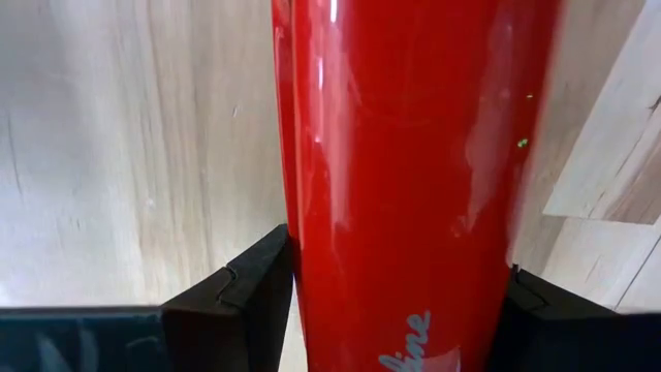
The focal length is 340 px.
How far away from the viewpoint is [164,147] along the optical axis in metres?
0.091

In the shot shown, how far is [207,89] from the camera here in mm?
85

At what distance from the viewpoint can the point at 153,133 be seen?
0.090 metres

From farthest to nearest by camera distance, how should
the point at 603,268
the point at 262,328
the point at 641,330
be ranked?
the point at 603,268 → the point at 262,328 → the point at 641,330

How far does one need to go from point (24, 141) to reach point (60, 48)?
0.028 m

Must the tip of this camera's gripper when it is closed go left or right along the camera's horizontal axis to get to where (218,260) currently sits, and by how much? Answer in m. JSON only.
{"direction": "left", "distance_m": 0.048}

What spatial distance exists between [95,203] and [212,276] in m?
0.053

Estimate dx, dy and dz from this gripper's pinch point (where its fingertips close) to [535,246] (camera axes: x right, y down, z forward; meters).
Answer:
(0.061, 0.001, 0.007)

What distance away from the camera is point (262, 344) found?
0.212 ft

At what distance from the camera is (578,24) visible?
0.085 m

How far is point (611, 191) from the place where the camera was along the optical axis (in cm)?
10.9

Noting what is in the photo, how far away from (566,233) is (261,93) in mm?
111

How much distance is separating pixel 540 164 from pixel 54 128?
139 millimetres

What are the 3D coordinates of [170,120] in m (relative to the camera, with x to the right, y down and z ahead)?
(-0.043, -0.018, 0.088)

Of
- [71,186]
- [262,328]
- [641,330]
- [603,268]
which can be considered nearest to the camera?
[641,330]

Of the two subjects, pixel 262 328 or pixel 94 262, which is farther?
pixel 94 262

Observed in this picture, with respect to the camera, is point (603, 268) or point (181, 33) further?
point (603, 268)

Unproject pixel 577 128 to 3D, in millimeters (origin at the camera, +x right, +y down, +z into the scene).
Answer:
(73, -18, 98)

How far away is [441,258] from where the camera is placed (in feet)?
0.182

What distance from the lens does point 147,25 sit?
0.078 metres

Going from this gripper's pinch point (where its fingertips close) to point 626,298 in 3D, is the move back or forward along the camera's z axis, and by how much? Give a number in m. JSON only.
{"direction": "forward", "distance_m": 0.021}

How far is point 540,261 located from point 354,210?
98mm

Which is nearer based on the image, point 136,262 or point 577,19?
point 577,19

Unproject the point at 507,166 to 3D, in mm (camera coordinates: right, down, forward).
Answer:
(27, -3, 51)

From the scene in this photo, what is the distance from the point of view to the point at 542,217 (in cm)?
11.1

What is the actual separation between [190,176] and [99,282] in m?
0.052

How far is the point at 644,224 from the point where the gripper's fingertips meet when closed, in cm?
9.9
